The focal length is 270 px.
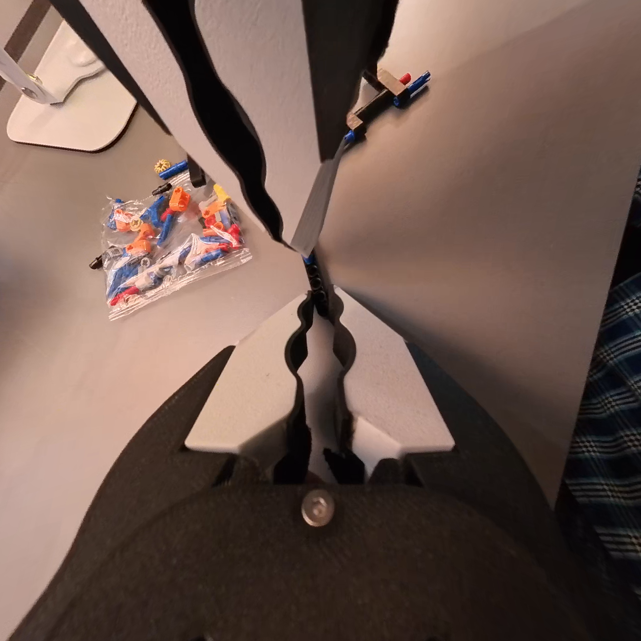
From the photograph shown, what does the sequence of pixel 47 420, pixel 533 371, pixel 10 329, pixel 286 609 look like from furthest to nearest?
pixel 10 329 → pixel 47 420 → pixel 533 371 → pixel 286 609

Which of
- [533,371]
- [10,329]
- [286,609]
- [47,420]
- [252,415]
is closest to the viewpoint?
[286,609]

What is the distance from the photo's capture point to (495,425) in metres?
0.067

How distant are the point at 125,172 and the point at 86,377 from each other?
0.538 ft

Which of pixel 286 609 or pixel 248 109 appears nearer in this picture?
pixel 286 609

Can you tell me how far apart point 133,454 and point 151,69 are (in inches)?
3.94

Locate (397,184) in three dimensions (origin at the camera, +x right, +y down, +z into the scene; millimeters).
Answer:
(45, -79, 157)

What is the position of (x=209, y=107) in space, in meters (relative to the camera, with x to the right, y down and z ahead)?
(-0.034, -0.065, 0.082)

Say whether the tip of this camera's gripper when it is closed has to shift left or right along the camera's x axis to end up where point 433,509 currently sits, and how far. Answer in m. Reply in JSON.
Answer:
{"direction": "right", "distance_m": 0.020}

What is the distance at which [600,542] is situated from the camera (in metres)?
0.125

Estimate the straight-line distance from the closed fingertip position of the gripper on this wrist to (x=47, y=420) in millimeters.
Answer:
207

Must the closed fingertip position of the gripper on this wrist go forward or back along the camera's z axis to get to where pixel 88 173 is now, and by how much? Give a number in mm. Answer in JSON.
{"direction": "forward", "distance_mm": 80}

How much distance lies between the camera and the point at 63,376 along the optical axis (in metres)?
0.189

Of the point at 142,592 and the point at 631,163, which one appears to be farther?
the point at 631,163

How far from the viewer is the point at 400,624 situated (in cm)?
3.7

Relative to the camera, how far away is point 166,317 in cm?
17.8

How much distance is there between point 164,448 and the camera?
0.205 feet

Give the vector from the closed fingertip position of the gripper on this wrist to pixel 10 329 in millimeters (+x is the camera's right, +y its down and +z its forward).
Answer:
(-246, 22, 62)

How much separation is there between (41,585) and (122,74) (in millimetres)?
265

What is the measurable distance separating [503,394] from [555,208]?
9.5 cm

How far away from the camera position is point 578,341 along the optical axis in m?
0.119

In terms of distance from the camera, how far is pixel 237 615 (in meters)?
0.038

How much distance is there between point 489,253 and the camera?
13.6 centimetres

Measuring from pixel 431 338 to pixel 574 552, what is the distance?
0.122 metres

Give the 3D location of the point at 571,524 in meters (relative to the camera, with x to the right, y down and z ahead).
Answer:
(0.123, 0.100, 0.132)

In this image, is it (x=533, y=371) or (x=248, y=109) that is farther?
(x=533, y=371)

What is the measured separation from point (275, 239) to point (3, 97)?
0.428 m
